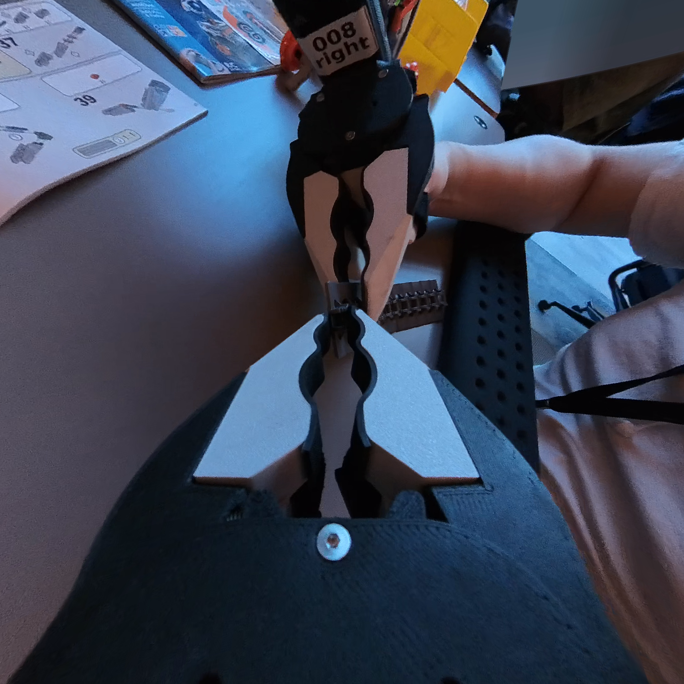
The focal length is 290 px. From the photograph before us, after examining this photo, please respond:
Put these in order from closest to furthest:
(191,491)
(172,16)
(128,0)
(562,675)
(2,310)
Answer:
1. (562,675)
2. (191,491)
3. (2,310)
4. (128,0)
5. (172,16)

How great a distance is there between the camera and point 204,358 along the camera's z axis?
0.16m

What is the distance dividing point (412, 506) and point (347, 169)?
7.59 inches

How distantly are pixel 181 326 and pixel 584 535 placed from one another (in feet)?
1.11

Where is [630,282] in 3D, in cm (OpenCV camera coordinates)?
(151.1, -31.3, 150.5)

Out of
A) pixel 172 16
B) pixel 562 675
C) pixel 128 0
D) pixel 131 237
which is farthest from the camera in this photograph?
pixel 172 16

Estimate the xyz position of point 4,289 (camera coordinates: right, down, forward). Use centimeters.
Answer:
(-16.0, -2.5, 13.6)

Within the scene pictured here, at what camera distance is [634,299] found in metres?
1.47

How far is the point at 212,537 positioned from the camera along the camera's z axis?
0.05 metres

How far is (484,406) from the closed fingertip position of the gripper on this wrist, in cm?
14.2

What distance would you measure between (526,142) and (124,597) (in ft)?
1.39

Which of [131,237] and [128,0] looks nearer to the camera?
[131,237]

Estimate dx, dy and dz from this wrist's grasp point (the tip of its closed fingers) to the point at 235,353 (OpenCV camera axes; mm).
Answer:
(-64, 22, 20)

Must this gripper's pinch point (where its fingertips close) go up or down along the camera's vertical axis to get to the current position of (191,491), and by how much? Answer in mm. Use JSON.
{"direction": "down", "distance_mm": 47}

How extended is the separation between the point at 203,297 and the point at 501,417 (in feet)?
0.75

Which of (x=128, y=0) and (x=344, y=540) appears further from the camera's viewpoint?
(x=128, y=0)

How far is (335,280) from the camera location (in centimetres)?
15.9

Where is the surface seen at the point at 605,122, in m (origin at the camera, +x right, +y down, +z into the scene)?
(0.753, -0.630, 0.822)

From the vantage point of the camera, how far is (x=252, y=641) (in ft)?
0.13

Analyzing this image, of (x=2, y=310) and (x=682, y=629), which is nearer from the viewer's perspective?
(x=2, y=310)

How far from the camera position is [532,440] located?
225 millimetres

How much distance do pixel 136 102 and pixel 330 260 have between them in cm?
20.1

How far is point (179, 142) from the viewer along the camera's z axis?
0.22 meters

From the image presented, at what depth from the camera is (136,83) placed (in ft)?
0.72

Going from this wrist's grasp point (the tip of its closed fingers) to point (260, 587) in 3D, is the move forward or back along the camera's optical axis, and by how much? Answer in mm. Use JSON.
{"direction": "back", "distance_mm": 108}

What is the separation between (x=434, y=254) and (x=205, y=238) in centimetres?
22.4

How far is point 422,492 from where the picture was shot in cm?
6.3
